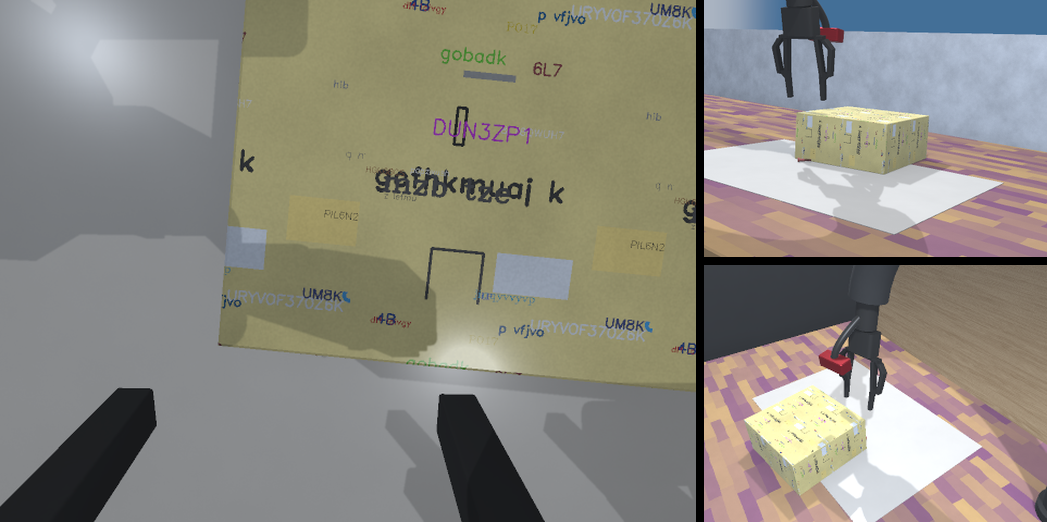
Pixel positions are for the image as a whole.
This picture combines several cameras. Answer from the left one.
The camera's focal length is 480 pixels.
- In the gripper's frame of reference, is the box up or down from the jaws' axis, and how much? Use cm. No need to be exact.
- 4 cm up.
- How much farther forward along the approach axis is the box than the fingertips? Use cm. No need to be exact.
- Around 4 cm.
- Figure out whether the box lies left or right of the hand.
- Right.
